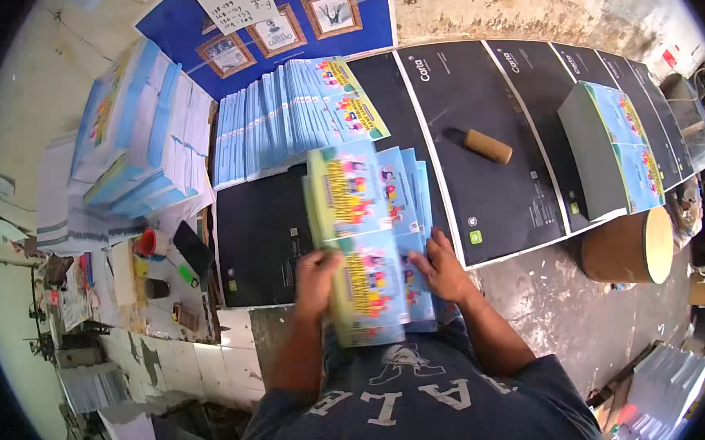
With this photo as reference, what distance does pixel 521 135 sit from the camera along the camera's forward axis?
47.8 cm

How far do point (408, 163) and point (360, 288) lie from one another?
22.9 cm

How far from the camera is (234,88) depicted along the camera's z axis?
0.63 m

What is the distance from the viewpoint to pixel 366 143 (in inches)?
15.94

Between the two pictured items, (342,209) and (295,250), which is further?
(295,250)

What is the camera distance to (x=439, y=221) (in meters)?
0.47

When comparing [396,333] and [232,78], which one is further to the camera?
[232,78]

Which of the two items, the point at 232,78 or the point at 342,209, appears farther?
the point at 232,78

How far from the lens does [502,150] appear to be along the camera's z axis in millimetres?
449

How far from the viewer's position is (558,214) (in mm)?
434

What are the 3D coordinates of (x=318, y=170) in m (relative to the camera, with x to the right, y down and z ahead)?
(-0.056, -0.080, 0.403)

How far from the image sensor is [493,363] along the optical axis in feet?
1.08

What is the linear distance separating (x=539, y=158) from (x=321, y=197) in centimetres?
50.8

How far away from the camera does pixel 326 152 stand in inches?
16.28

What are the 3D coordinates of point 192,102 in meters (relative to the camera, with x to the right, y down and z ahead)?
(-0.449, -0.326, 0.545)

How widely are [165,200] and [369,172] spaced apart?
574 millimetres

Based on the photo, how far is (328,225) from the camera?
39.8 centimetres

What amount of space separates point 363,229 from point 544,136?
0.51 meters

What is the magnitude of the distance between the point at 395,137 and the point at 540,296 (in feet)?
3.99

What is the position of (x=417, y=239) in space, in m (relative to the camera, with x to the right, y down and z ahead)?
(0.113, 0.034, 0.426)

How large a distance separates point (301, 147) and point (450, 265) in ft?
1.26
